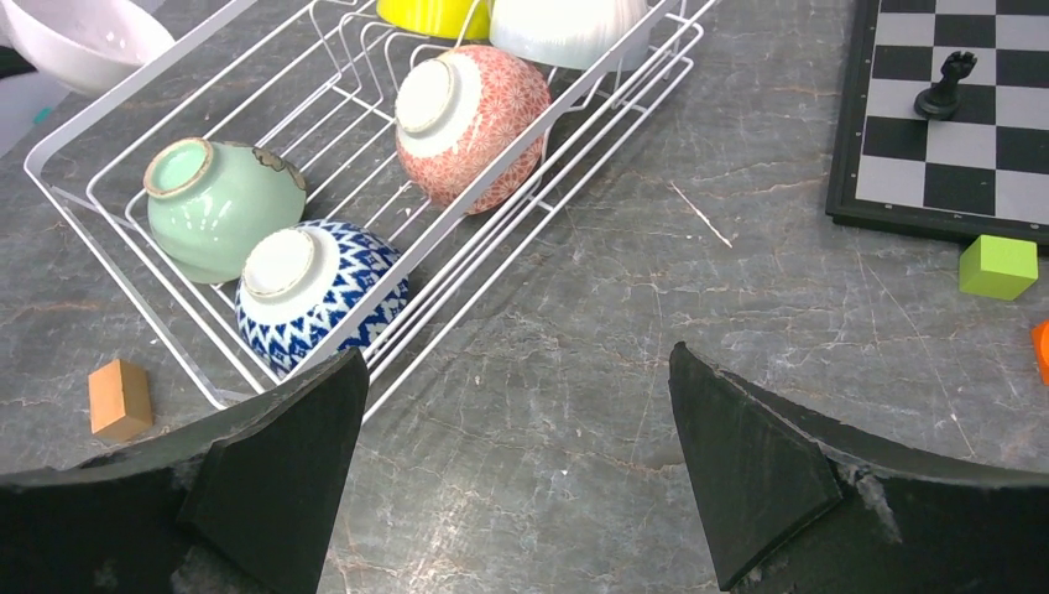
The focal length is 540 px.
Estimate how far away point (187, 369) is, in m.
0.243
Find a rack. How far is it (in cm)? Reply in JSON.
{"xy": [329, 129], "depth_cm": 49.1}
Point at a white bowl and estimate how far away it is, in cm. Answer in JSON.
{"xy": [82, 56], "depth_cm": 38.3}
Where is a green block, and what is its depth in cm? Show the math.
Location: (1000, 260)
Opposite edges: (994, 297), (1003, 238)
Size in pixels = √((1003 - 994)² + (297 - 238)²) = 60 px
True size ≈ 3.3 cm
Depth = focal length · true size / size in pixels = 540 · 3.3 / 60 = 29.7 cm
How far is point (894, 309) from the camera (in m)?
0.309
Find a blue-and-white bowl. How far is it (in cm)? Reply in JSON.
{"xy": [318, 262], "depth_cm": 31.6}
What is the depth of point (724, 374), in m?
0.117
